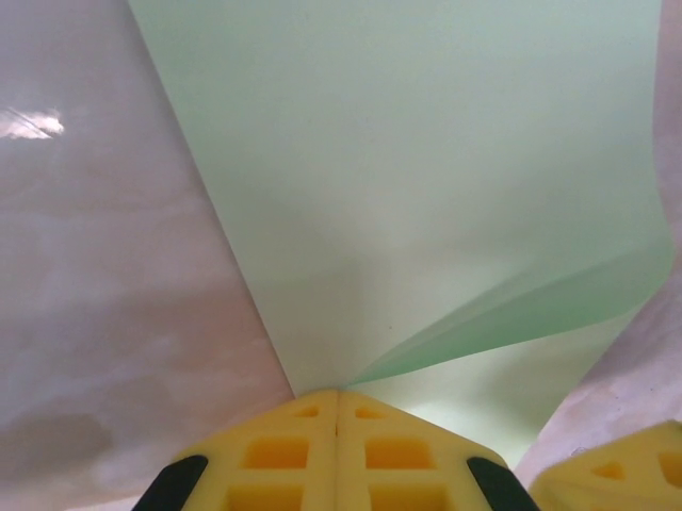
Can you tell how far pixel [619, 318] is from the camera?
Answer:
About 11.7cm.
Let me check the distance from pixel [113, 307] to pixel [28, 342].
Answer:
About 1.4cm.
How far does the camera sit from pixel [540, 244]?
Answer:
About 9.5cm.
